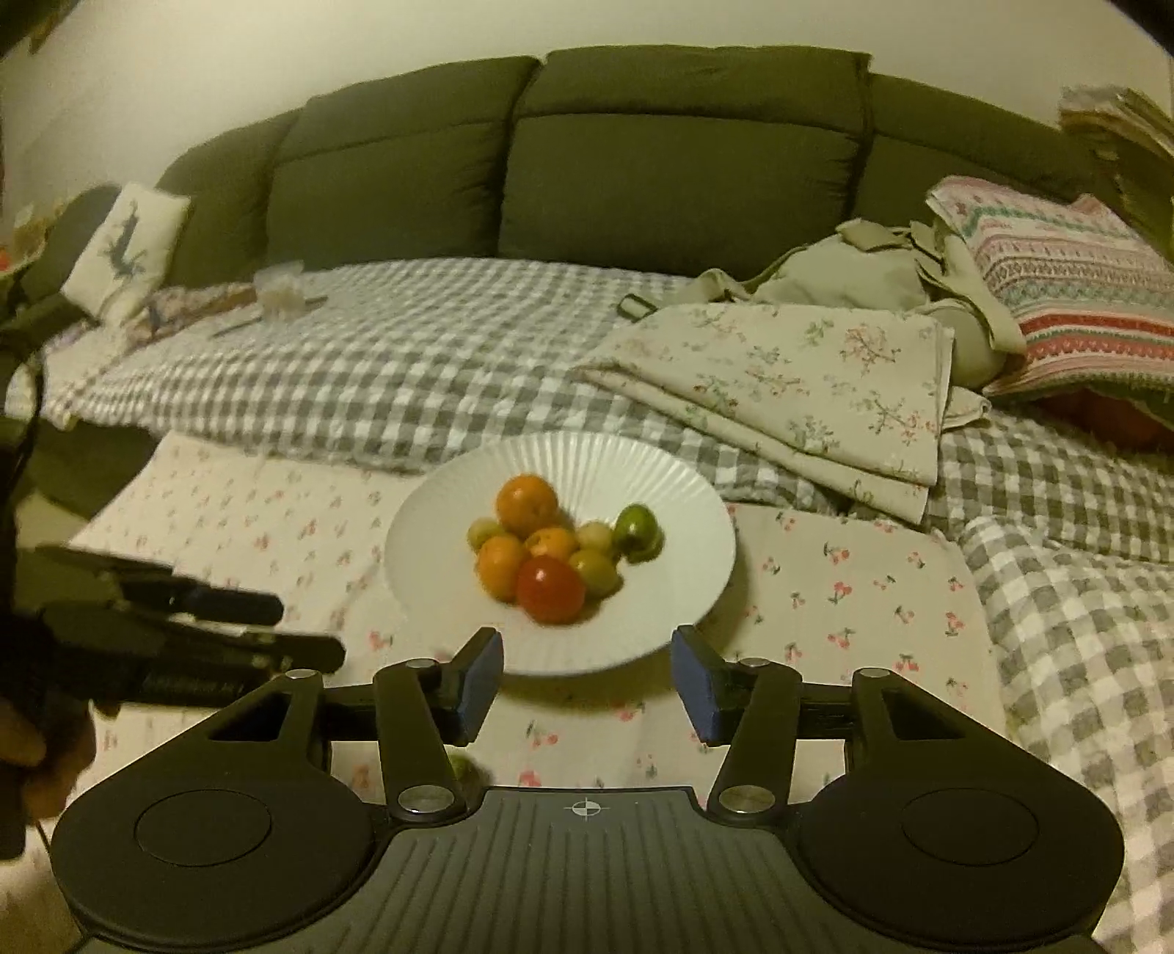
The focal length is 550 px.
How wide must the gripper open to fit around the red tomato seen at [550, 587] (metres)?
0.038
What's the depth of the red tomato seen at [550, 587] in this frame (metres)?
0.293
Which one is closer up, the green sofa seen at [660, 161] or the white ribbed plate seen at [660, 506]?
white ribbed plate
